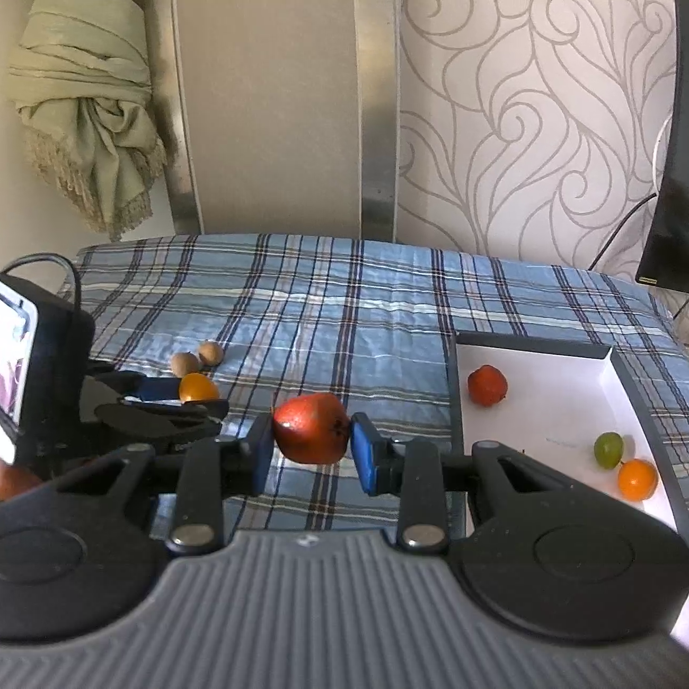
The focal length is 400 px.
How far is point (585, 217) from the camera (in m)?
0.55
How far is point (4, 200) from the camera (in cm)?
44.5
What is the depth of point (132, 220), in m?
0.59
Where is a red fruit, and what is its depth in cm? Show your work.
Position in the image: (311, 426)
Opposite edges: (311, 393), (311, 464)
Size in pixels = 464 - 393 = 71 px
Actual size ≈ 2.5 cm
Depth = focal length * actual size / size in pixels = 400 * 2.5 / 71 = 14.1 cm
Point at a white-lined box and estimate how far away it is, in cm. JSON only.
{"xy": [563, 392], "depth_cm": 30.5}
